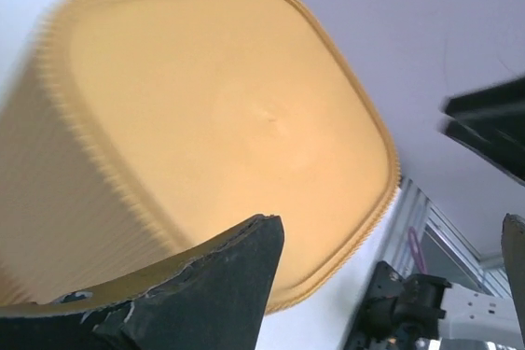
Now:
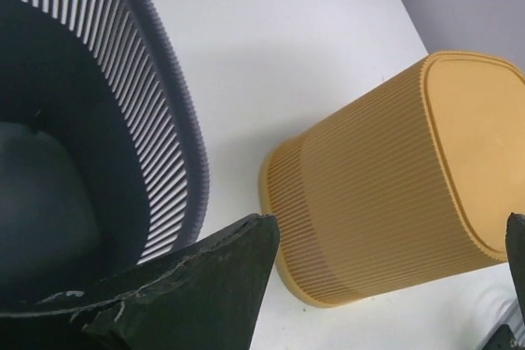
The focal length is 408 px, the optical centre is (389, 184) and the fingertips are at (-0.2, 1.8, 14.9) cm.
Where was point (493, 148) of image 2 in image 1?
[250, 129]
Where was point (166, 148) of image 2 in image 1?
out of view
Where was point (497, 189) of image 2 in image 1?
[270, 189]
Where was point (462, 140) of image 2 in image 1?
[183, 145]
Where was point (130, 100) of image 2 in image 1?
out of view
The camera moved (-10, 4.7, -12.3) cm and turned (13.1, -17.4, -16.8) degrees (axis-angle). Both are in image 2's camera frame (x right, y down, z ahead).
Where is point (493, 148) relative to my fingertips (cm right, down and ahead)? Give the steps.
Match in image 1: (250, 129)
Lens distortion: small
With the camera's turn undone = (250, 129) rotated by (-13.1, 17.4, 16.8) degrees = (386, 205)
Parallax in x = 386 - 493 = -107 px
Pixels from centre = 386 - 389 = -3 px
Depth = (focal length * move right - pixels from centre * move ahead) / parallax = (408 * (-10) - (-3) * (-12.3)) / (-107) = (-4080 - 36.9) / (-107) = -4116.9 / (-107) = 38.5 cm
Right of the camera: about 10.0 cm
Down from the camera: about -3.4 cm
From the fingertips = (right, down, depth) - fingertips = (10.0, -3.4, 38.5) - (-0.2, 1.8, 14.9) = (10.2, -5.2, 23.6) cm
Would the fingertips close on that exact spot? no
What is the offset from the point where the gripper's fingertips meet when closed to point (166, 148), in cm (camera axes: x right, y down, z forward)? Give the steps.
Match in image 1: out of view, so can't triangulate
Depth: about 24.9 cm
Right of the camera = (x - centre x) * depth / focal length = (166 - 389) * 24.9 / 408 = -13.6 cm
Down from the camera = (y - centre y) * depth / focal length = (148 - 184) * 24.9 / 408 = -2.2 cm
From the fingertips = (right, down, depth) - fingertips = (-13.6, -2.2, 24.9) - (-0.2, 1.8, 14.9) = (-13.4, -4.0, 10.0) cm
Would the fingertips close on that exact spot? no
